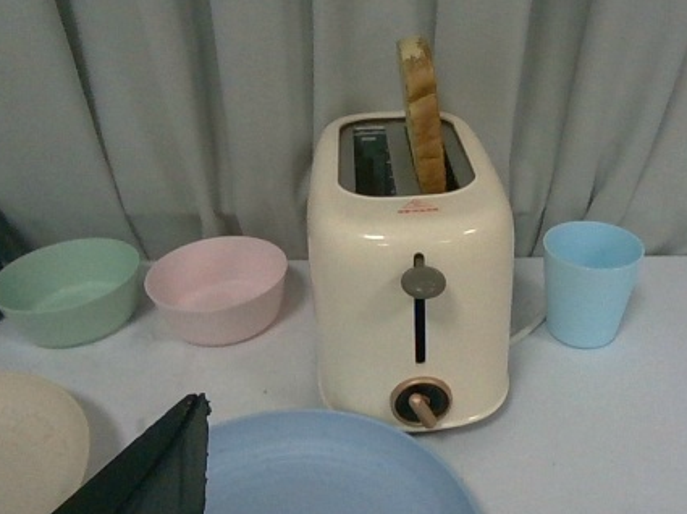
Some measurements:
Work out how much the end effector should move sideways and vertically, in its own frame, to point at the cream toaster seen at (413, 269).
right 0.2 centimetres, then down 11.9 centimetres
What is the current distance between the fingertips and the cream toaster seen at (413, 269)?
roughly 26.1 centimetres
